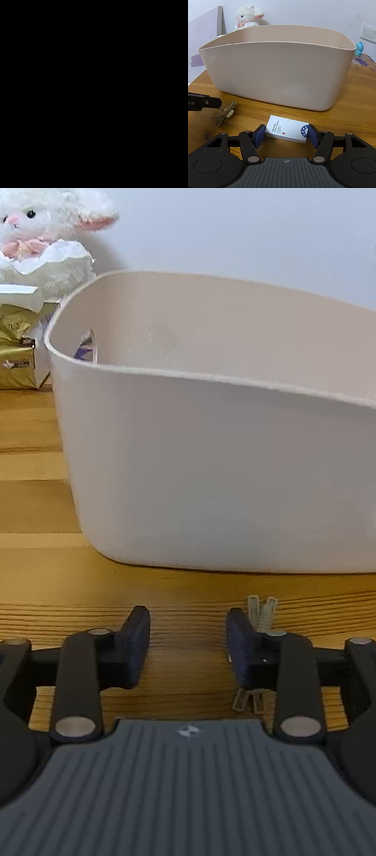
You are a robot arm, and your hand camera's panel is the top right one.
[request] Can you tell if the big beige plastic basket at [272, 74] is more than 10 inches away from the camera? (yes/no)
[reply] No
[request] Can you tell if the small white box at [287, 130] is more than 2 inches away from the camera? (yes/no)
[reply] Yes
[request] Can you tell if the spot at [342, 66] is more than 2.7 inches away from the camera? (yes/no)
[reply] Yes
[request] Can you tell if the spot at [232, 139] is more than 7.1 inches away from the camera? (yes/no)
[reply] No
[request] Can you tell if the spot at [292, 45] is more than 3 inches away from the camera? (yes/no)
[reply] Yes
